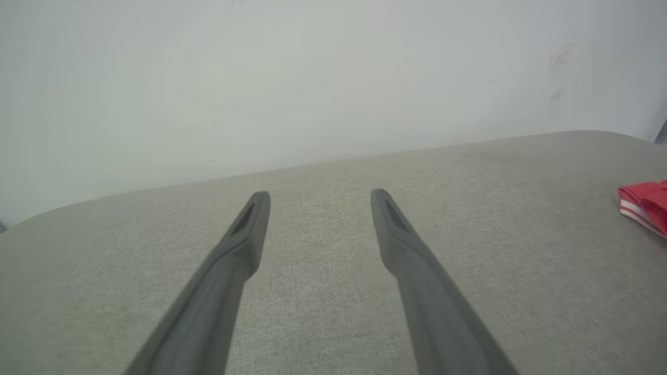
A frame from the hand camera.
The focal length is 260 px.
line length pixel <85, 324> to pixel <520, 19> (cm) ... 83.5
pixel <416, 257> to pixel <476, 230> dist (cm) ... 21.5
pale wall position in the image ... <312, 78>
